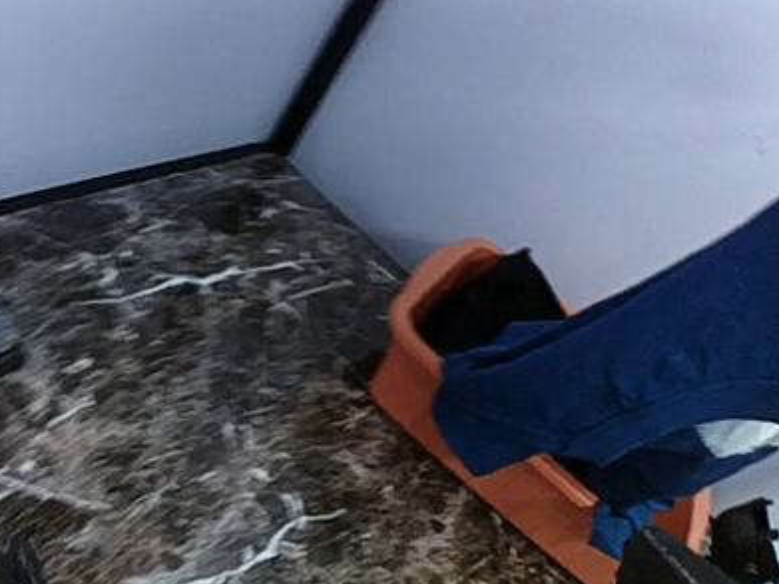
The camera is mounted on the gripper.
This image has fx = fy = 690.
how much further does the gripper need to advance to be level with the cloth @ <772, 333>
around 19.3 centimeters

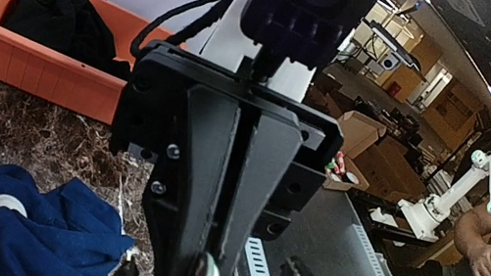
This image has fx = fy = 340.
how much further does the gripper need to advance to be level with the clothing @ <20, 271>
around 8.4 centimeters

